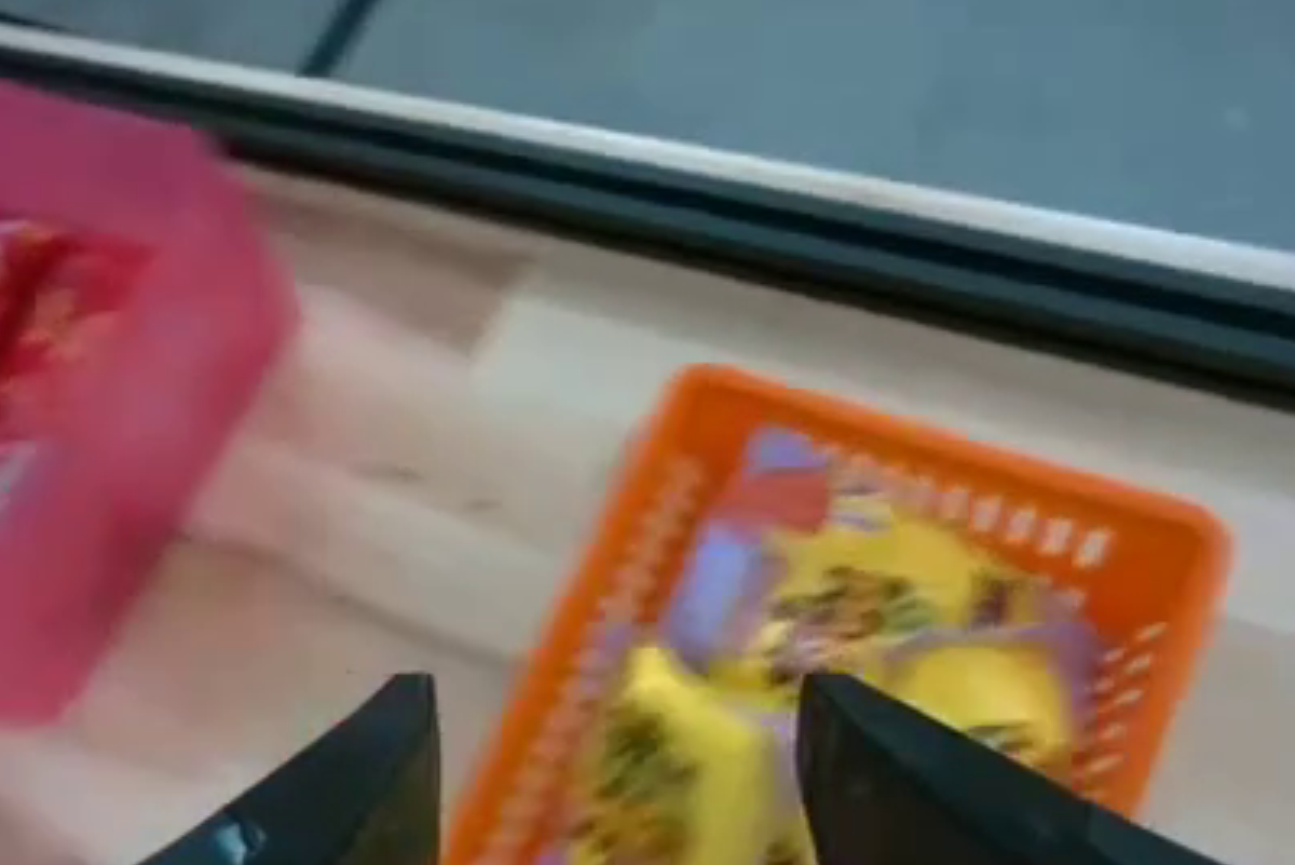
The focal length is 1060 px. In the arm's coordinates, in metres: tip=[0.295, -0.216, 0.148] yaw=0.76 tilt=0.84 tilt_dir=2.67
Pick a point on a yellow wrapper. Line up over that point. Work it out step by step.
Yellow wrapper: pixel (678, 766)
Where the gripper would land: (775, 843)
Gap right in the image ≈ -0.017 m
Gap up in the image ≈ 0.015 m
Image right, in the arm's axes = (cos(yaw), sin(yaw)) = (cos(0.76), sin(0.76)) = (0.725, 0.689)
Image up, in the arm's axes = (-sin(yaw), cos(yaw)) = (-0.689, 0.725)
Move = gap right × image right + gap up × image up = -0.017 × (0.725, 0.689) + 0.015 × (-0.689, 0.725) = (-0.023, -0.001) m
Goal = tip + move = (0.295, -0.216) + (-0.023, -0.001) = (0.272, -0.217) m
Distance to move = √((-0.023)² + (-0.001)²) = 0.023 m
Lined up before the move (within 0.02 m)? 0.023 ≥ 0.02, so no
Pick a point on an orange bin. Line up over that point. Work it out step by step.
Orange bin: pixel (1125, 545)
Where the gripper would land: (775, 843)
Gap right in the image ≈ 0.067 m
Gap up in the image ≈ 0.056 m
Image right, in the arm's axes = (cos(yaw), sin(yaw)) = (cos(0.76), sin(0.76)) = (0.725, 0.689)
Image up, in the arm's axes = (-sin(yaw), cos(yaw)) = (-0.689, 0.725)
Move = gap right × image right + gap up × image up = 0.067 × (0.725, 0.689) + 0.056 × (-0.689, 0.725) = (0.010, 0.087) m
Goal = tip + move = (0.295, -0.216) + (0.010, 0.087) = (0.305, -0.129) m
Distance to move = √(0.010² + 0.087²) = 0.088 m
Lined up before the move (within 0.02 m)? 0.088 ≥ 0.02, so no
